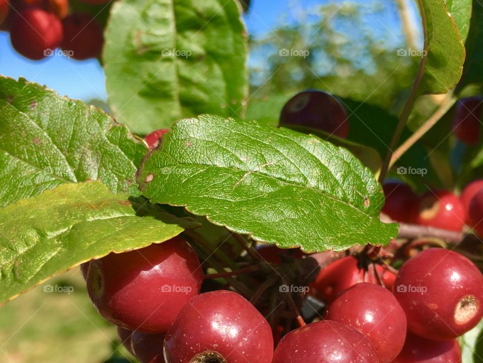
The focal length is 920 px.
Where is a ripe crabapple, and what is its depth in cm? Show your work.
Location: (145, 284)
Endpoints: (93, 301), (199, 268)
Span in the image = √((199 - 93)² + (301 - 268)²) = 111 px
Real span ≈ 2.2 cm
Depth = focal length × real span / span in the image = 920 × 2.2 / 111 = 18.2 cm
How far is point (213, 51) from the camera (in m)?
0.260
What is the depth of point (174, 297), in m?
0.179
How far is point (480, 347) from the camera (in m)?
0.231
